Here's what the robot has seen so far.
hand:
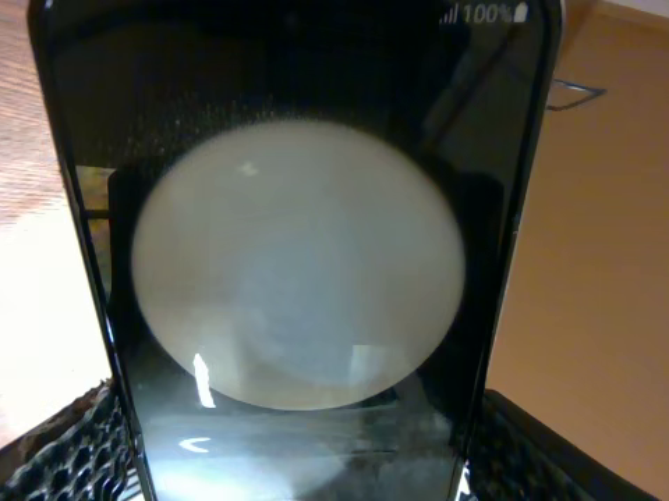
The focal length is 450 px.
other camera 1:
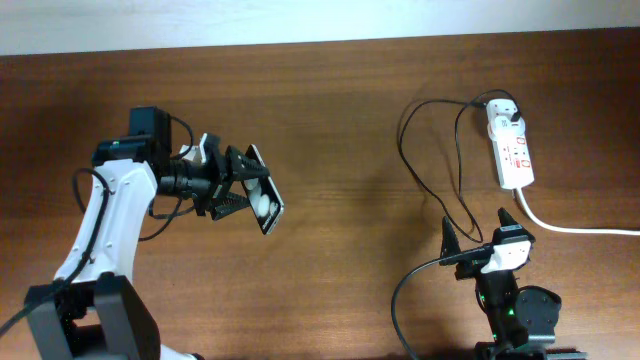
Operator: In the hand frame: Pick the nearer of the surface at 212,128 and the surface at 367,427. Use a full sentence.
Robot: Weighing the surface at 212,128 against the surface at 367,427 for camera distance, the nearer is the surface at 212,128.
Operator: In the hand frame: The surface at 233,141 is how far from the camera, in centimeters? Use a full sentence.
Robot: The camera is separated from the surface at 233,141 by 7.1 centimetres.
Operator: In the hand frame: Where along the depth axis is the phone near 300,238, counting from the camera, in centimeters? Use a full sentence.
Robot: The z-distance from the camera to the phone near 300,238 is 7.8 centimetres.
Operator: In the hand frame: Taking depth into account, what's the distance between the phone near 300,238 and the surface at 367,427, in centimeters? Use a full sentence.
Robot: The estimated distance from the surface at 367,427 to the phone near 300,238 is 4.6 centimetres.
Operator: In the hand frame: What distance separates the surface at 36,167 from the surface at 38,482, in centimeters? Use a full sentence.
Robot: In the real scene, the surface at 36,167 and the surface at 38,482 are separated by 17.7 centimetres, point to point.
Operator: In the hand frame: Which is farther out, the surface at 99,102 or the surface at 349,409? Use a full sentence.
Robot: Ranking the surface at 99,102 and the surface at 349,409 by depth, the farther comes out as the surface at 349,409.
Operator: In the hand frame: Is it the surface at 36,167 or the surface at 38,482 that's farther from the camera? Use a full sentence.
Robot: Comparing the surface at 36,167 with the surface at 38,482, the object at greater depth is the surface at 36,167.
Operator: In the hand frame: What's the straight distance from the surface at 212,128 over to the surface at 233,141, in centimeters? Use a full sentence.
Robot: The direct distance between the surface at 212,128 and the surface at 233,141 works out to 0.4 centimetres.
